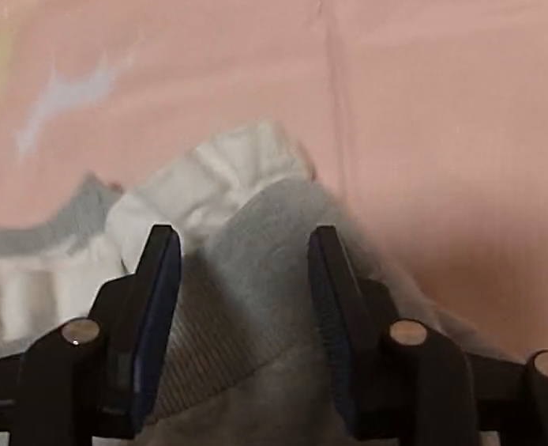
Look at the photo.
By how much does the camera's distance to point (354,9) exceed its distance to point (379,222)?
a) 5.0 inches
b) 1.3 inches
c) 2.6 inches
d) 0.7 inches
b
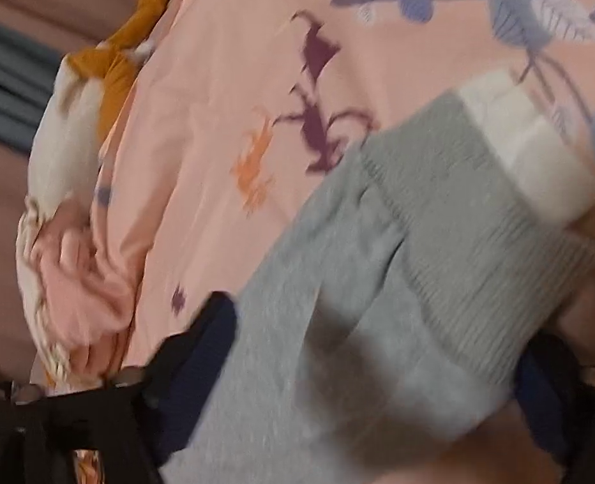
By how much does the camera's distance to point (313,207) exceed its distance to point (406,122)?
a) 1.3 inches
b) 2.4 inches
a
